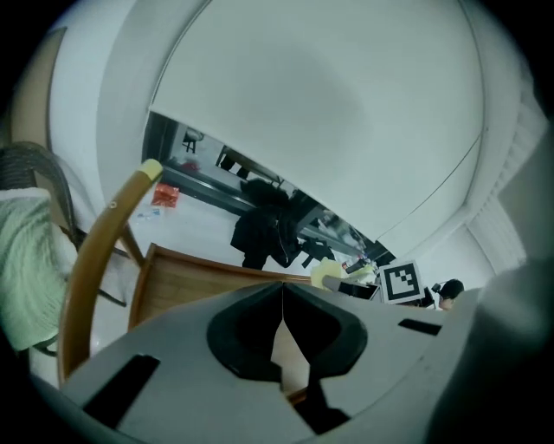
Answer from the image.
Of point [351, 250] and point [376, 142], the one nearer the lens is point [376, 142].
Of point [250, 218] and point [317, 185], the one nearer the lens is point [317, 185].
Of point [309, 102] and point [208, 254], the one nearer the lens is point [309, 102].
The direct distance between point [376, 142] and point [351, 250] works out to 1313mm.
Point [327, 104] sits 343mm from the camera.
